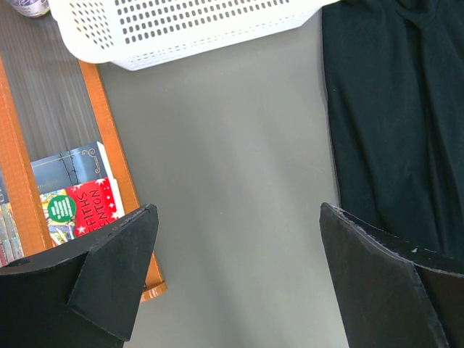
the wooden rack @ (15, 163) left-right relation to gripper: Left
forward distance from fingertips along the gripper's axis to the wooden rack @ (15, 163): 75 millimeters
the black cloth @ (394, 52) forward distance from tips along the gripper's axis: 326 millimeters
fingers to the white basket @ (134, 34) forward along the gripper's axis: 342 millimeters
